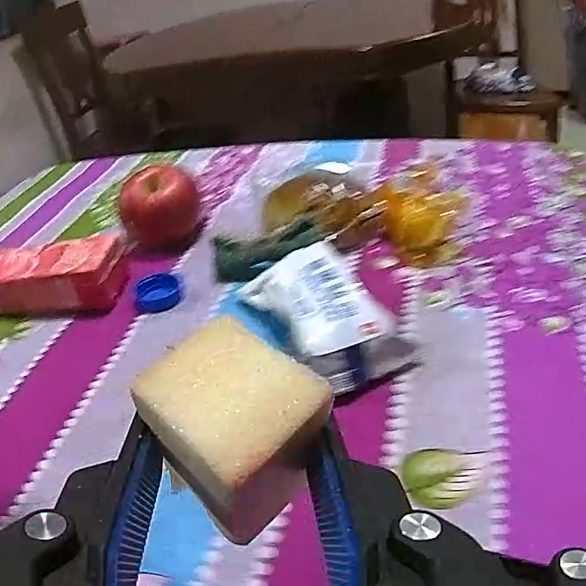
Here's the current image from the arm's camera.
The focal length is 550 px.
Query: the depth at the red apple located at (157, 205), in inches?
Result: 18.3 in.
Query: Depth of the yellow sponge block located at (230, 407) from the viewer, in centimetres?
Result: 10.1 cm.
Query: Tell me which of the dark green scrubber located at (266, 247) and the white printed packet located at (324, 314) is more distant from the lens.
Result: The dark green scrubber.
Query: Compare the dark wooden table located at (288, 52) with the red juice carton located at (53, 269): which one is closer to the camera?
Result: The red juice carton.
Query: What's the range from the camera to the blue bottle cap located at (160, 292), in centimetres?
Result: 43.3 cm.
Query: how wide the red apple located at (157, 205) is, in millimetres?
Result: 75 mm.
